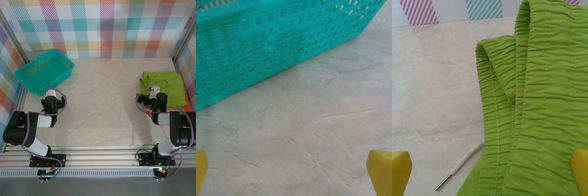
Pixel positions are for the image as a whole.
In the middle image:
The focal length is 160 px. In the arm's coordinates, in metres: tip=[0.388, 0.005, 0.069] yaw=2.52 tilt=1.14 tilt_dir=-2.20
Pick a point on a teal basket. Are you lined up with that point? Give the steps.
Teal basket: at (259, 49)
Spot straight below the gripper: (285, 180)
Offset right in the picture ≈ -0.023 m
Offset up in the picture ≈ 0.087 m
Picture right, in the arm's axes = (cos(yaw), sin(yaw)) = (cos(2.52), sin(2.52)) = (-0.813, 0.582)
Picture up, in the arm's axes = (-sin(yaw), cos(yaw)) = (-0.582, -0.813)
Move = offset right × picture right + offset up × picture up = -0.023 × (-0.813, 0.582) + 0.087 × (-0.582, -0.813) = (-0.032, -0.084) m
Target = tip + move = (0.388, 0.005) + (-0.032, -0.084) = (0.356, -0.079) m
Distance to move = √((-0.032)² + (-0.084)²) = 0.090 m
Lined up (within 0.02 m)? 0.090 ≥ 0.02, so no
